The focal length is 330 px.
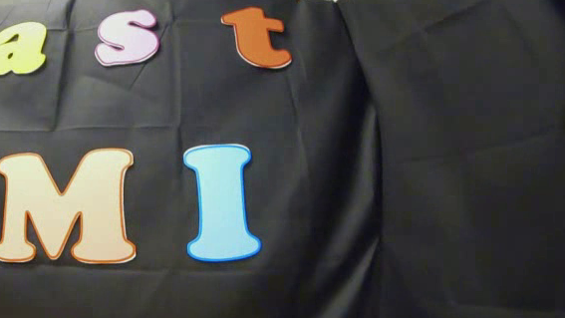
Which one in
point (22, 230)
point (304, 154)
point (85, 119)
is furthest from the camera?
point (304, 154)

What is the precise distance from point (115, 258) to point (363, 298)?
70.7 cm

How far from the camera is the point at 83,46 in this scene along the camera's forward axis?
0.767 meters

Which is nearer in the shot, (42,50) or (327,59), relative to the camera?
(42,50)

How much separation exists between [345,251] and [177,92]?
660mm

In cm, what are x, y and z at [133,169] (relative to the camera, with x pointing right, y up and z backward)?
(-35.3, -2.7, -69.9)

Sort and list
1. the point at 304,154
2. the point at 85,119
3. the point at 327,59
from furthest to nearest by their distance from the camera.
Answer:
the point at 327,59 > the point at 304,154 > the point at 85,119

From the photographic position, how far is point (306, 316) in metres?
0.770

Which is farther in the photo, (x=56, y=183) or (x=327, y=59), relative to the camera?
(x=327, y=59)

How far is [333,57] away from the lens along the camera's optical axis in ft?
3.368

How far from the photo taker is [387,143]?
3.134 feet

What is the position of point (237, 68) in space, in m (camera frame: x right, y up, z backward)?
(-0.111, 0.295, -0.894)

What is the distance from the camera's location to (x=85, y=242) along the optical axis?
59.7 cm

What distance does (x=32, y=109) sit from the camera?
65.0cm

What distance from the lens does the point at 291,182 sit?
2.710ft

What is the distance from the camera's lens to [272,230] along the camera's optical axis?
2.528ft

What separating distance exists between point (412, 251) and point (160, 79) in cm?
86.5

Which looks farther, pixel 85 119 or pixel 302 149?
pixel 302 149

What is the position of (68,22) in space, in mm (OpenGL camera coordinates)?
(-615, 535, -777)

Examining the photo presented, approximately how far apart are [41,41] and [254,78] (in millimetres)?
670

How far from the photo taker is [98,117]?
71.2 cm

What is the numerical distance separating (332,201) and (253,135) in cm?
28.8

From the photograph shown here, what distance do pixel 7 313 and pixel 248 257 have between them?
628 millimetres
